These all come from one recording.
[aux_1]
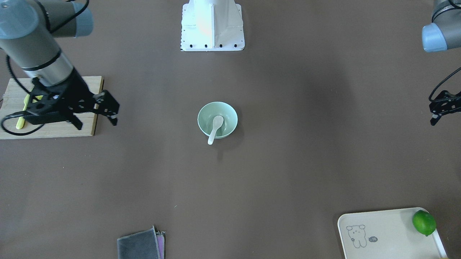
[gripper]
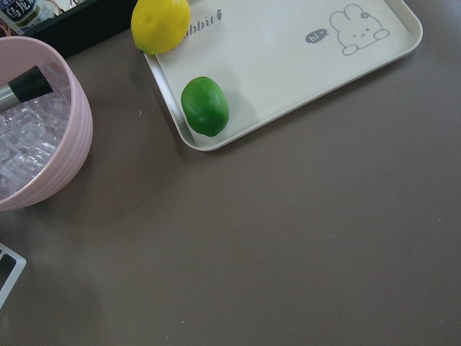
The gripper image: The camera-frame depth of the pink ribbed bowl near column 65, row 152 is 13 inches.
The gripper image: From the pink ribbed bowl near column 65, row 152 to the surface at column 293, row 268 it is 10 inches.
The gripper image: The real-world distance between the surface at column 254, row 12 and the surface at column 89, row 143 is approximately 10 inches.
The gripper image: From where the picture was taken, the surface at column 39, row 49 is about 14 inches away.
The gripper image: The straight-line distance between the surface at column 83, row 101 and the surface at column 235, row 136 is 7 inches.
